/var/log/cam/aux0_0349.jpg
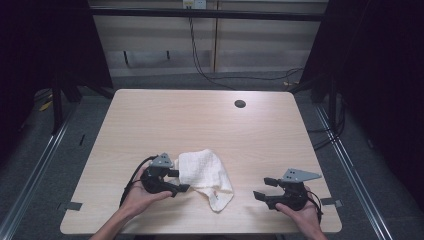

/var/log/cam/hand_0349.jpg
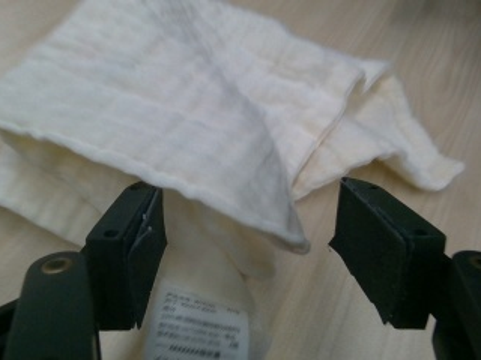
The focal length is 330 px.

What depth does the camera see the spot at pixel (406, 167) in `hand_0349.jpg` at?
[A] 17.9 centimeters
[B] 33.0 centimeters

A

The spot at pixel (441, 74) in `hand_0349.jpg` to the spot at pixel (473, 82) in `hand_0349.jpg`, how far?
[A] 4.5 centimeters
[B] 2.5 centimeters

B

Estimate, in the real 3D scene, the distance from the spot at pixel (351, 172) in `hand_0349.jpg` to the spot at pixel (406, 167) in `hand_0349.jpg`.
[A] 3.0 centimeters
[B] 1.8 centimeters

A

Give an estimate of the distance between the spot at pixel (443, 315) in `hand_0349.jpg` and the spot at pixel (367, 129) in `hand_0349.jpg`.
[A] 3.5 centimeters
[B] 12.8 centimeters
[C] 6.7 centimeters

B

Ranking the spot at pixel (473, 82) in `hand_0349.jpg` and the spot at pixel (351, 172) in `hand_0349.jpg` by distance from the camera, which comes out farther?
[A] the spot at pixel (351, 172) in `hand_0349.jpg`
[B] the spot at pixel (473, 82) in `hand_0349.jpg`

B

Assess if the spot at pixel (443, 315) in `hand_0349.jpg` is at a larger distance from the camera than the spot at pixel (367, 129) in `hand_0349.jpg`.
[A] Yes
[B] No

B

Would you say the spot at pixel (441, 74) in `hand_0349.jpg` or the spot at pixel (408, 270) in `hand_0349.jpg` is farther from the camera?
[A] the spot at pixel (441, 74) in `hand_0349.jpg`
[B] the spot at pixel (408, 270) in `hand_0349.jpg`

A

